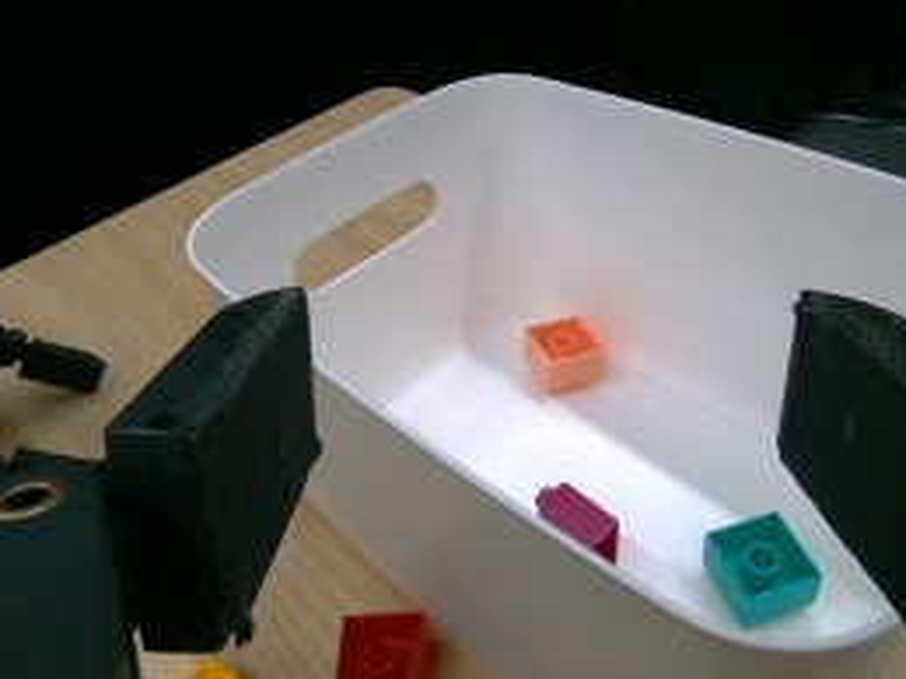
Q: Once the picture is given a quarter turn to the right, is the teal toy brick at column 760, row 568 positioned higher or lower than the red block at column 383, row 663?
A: lower
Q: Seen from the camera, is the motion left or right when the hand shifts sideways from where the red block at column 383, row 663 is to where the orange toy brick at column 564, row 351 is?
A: right
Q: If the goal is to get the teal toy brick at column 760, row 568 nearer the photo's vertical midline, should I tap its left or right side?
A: right
